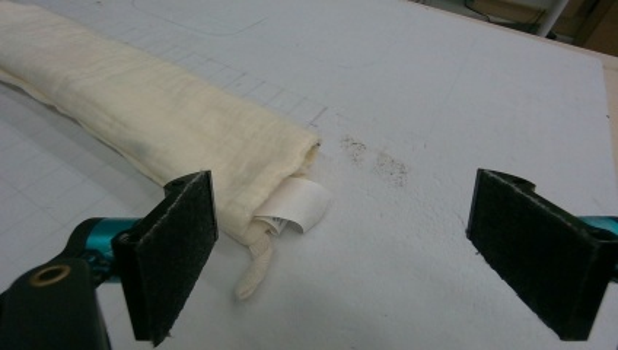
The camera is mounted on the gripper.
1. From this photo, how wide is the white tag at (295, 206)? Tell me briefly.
About 3.6 cm, judging by the image.
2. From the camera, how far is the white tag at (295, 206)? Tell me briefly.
Around 16.1 cm.
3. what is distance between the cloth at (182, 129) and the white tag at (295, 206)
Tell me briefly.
About 8.1 cm apart.
